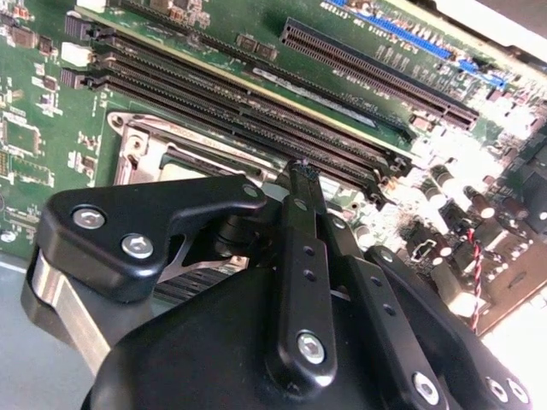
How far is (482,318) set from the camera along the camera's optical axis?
17.8 cm

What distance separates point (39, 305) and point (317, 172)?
0.372 ft

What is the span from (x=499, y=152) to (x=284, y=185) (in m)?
0.107

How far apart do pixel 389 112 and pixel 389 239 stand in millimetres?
74

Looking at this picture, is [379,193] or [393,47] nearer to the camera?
[393,47]

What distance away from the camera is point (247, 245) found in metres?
0.111

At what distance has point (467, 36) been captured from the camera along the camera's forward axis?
0.247ft

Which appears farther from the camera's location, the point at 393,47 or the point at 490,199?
the point at 490,199

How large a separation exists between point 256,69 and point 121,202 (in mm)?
79

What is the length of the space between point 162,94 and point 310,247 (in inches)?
4.08

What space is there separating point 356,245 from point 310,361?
0.062 meters

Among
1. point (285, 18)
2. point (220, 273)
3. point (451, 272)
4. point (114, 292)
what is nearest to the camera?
point (114, 292)

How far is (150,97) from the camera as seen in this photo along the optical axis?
0.498 feet

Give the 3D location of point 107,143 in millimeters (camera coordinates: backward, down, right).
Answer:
(-169, -30, -83)

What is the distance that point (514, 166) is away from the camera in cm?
16.5

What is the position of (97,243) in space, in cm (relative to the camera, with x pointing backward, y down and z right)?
(-6.8, 0.8, -3.5)

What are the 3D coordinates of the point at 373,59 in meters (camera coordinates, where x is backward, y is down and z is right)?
(-0.141, -0.060, 0.042)

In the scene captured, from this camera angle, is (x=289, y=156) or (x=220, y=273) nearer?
(x=289, y=156)

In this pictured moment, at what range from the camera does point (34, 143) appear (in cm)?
17.1

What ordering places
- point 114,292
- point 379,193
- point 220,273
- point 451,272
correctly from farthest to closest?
point 220,273, point 451,272, point 379,193, point 114,292

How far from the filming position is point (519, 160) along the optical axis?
163mm

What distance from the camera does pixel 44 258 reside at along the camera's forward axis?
71 millimetres

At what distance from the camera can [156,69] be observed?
144mm
